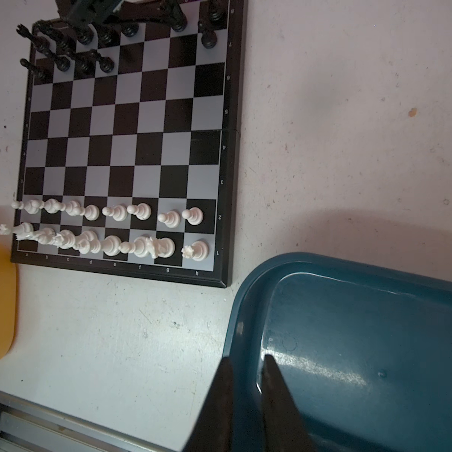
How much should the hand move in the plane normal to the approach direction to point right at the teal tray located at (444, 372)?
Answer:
right: 16.1 cm and down: 10.0 cm
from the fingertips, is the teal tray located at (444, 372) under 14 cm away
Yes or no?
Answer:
no
